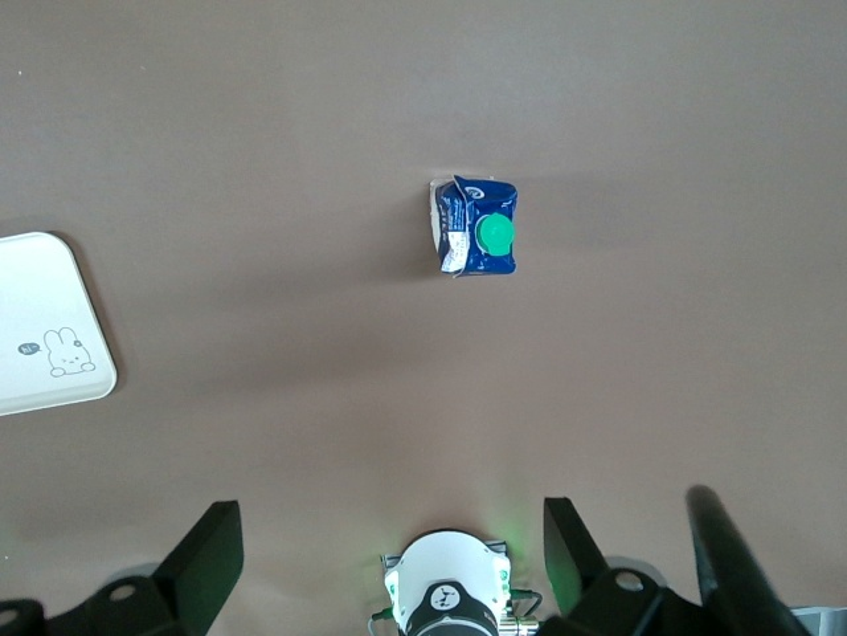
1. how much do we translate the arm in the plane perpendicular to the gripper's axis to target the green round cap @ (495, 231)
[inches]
Just 2.8 in right and 4.0 in up.
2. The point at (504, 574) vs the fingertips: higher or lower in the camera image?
The point at (504, 574) is lower in the camera image.
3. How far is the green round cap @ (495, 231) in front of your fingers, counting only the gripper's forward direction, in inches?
Approx. 10.9 in.
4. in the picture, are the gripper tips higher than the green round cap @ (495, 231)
No.
